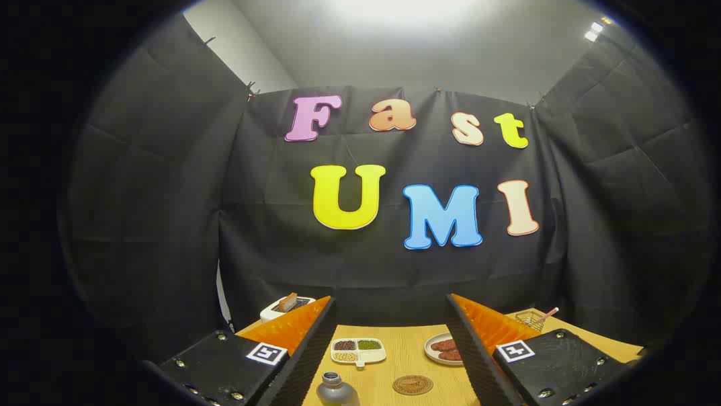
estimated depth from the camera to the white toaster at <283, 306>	49.2 cm
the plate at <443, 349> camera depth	43.6 cm
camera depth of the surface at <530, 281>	70.5 cm
